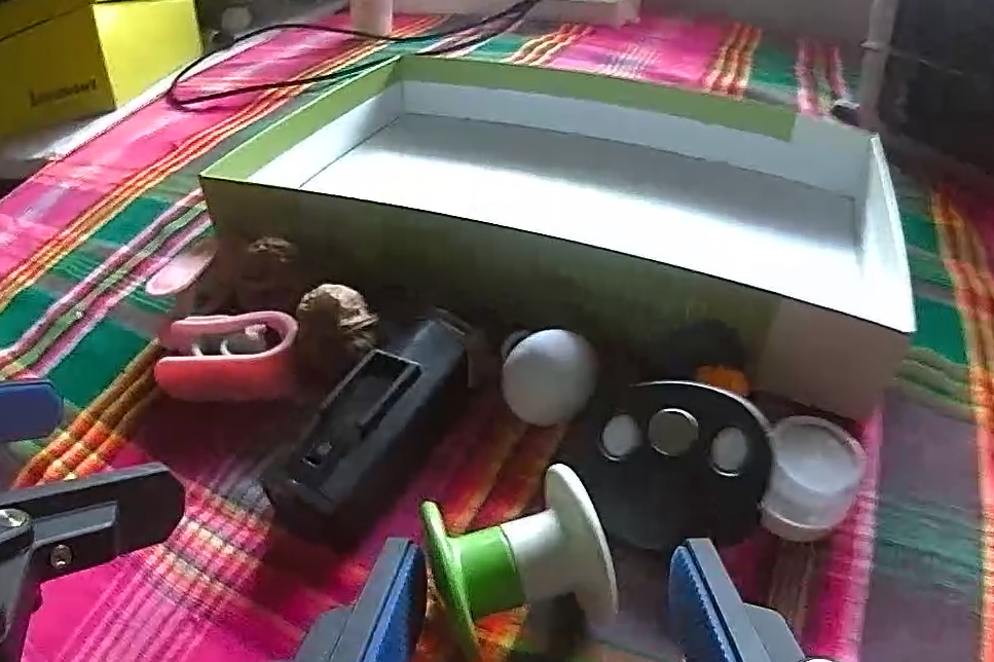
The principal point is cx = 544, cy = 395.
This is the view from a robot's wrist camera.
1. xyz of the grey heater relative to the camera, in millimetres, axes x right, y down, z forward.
(225, -173, 243)
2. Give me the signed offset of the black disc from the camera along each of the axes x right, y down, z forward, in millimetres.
(29, 12, 134)
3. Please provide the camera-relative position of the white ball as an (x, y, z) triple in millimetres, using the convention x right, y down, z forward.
(2, -5, 155)
